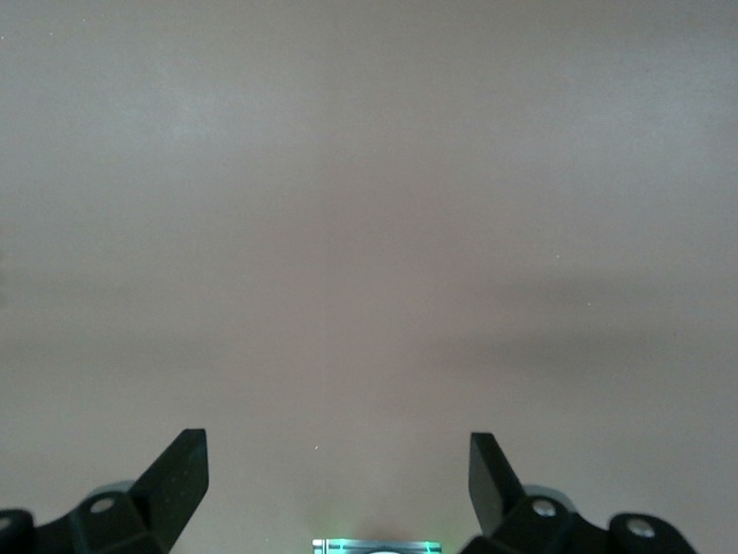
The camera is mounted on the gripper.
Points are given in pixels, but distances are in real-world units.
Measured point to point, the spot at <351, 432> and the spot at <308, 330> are 162 millimetres apart.
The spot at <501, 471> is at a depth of 120 millimetres.
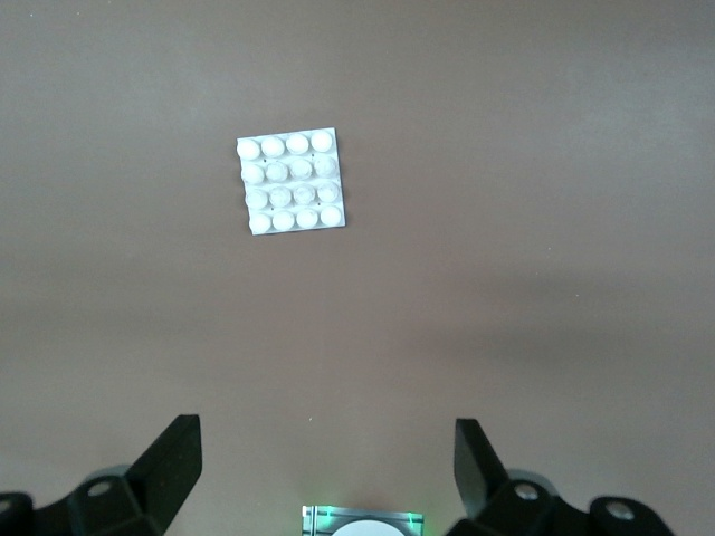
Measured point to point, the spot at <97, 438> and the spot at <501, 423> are 627 millimetres apart.
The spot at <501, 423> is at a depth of 646 millimetres.
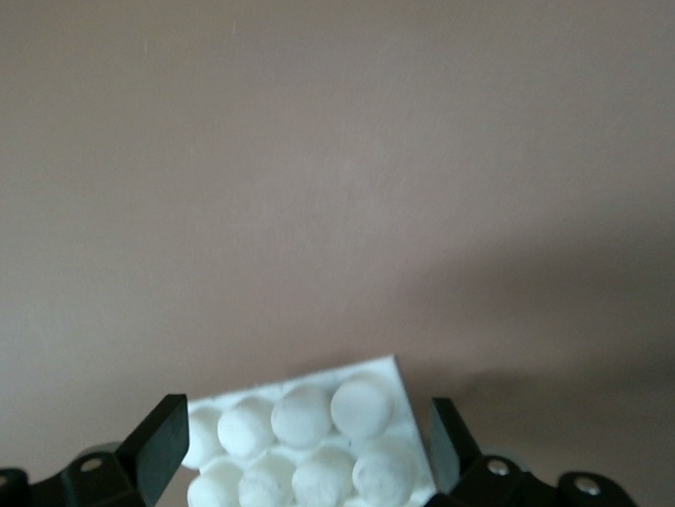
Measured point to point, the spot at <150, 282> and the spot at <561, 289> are 216 millimetres apart.
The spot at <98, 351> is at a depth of 261 millimetres.
